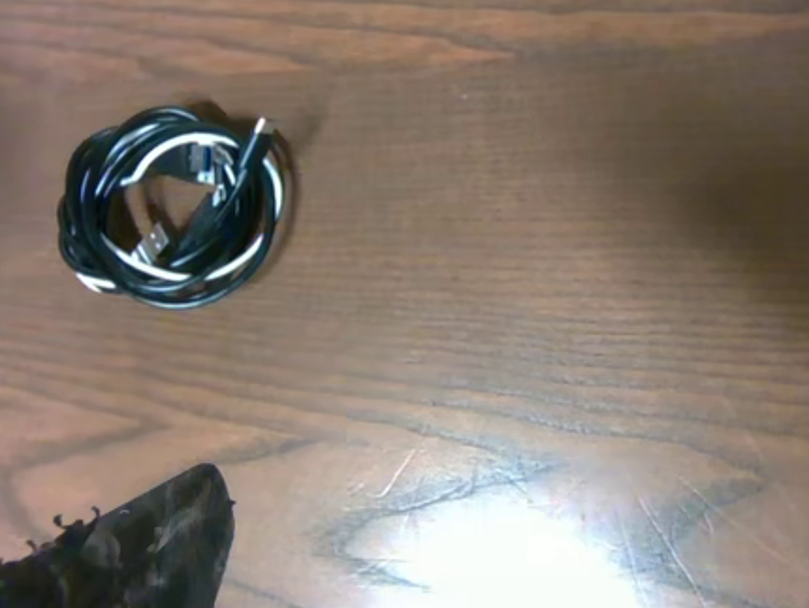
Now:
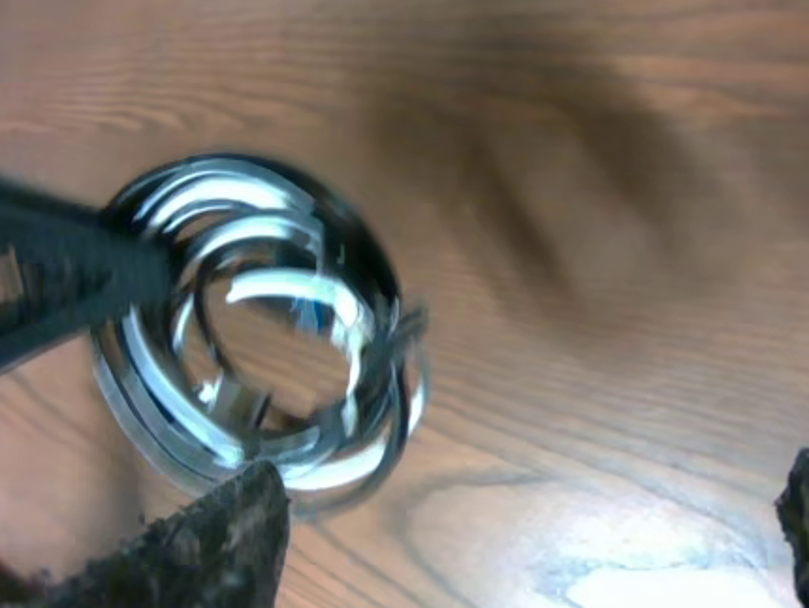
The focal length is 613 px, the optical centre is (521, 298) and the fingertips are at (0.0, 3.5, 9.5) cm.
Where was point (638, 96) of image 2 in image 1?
[372, 45]
